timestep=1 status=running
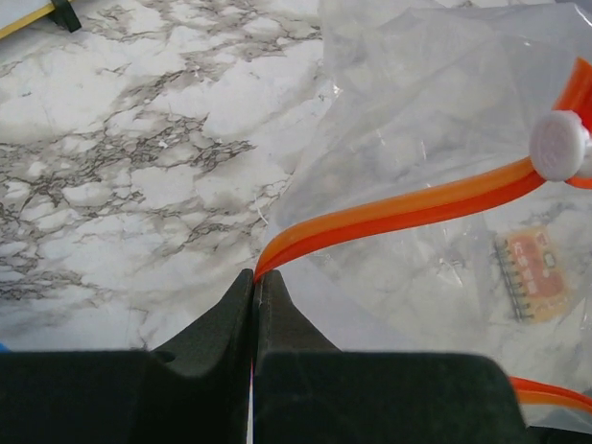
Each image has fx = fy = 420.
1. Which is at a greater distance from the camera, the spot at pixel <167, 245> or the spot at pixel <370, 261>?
The spot at pixel <370, 261>.
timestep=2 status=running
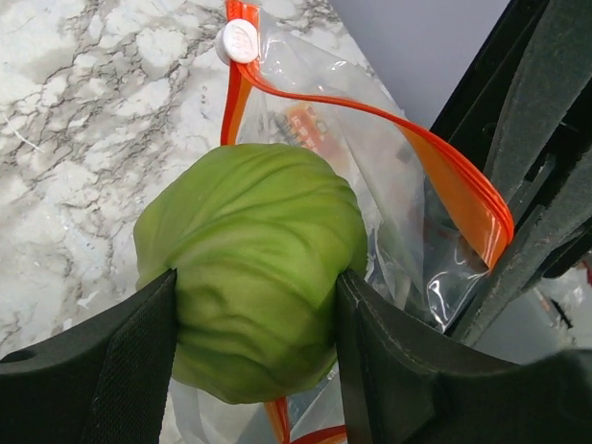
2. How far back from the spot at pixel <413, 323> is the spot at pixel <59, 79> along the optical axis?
~10.1 in.
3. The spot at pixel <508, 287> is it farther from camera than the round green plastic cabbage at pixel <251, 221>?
Nope.
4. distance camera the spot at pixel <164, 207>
~5.9 in.
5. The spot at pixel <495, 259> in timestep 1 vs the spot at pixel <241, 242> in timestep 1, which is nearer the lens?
The spot at pixel <241, 242> in timestep 1.
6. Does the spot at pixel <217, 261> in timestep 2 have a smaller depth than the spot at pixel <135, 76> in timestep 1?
Yep.
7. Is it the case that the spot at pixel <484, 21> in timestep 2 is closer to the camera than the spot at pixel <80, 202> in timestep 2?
Nope.
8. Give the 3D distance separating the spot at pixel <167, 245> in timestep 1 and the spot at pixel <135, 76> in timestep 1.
~6.8 in.
